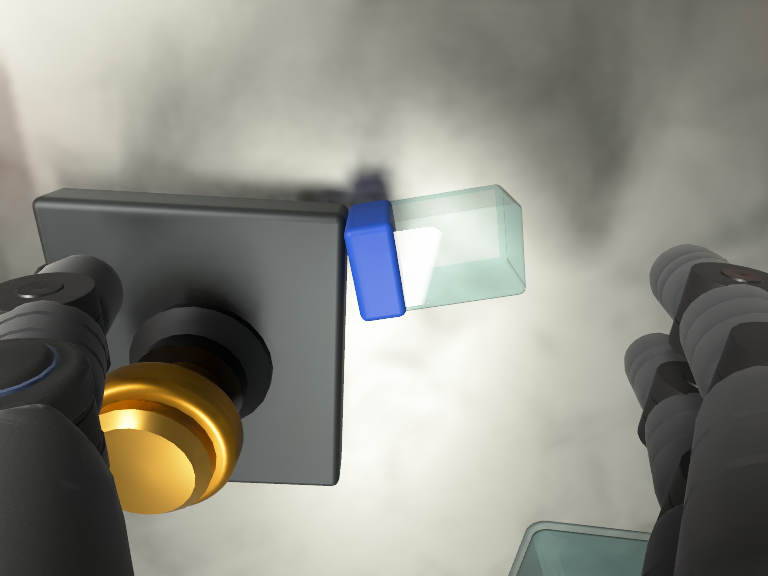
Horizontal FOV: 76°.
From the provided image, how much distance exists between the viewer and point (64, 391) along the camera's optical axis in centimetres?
8.5

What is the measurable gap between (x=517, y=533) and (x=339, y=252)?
20.7cm

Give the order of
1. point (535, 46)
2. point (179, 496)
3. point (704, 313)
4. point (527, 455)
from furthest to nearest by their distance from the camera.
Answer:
point (527, 455) > point (535, 46) > point (179, 496) > point (704, 313)

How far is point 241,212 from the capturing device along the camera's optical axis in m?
0.188

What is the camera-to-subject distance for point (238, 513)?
28.0 cm

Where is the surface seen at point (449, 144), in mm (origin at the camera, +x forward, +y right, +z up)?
(198, 26, 58)

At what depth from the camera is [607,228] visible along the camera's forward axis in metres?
0.212

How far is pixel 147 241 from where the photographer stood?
19.1 centimetres

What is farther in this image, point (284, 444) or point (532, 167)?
point (284, 444)

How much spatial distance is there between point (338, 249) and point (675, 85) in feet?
0.473

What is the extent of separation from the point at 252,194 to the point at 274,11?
6.9cm

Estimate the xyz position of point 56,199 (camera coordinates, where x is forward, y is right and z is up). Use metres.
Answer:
(0.186, -0.124, 0.033)

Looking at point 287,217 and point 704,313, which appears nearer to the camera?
point 704,313

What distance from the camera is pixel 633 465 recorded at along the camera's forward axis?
0.267m

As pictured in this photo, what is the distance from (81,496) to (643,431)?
0.446ft

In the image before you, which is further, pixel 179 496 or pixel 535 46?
pixel 535 46

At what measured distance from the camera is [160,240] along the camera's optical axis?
0.191 metres

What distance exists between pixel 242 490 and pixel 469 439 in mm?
128

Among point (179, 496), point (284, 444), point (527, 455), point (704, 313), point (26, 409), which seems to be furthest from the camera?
point (527, 455)

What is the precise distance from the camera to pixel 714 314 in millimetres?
106

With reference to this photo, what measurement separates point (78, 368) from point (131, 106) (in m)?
0.140

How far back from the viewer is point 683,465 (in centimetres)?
10.0

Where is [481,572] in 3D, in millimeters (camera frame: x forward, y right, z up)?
(301, 60, -174)
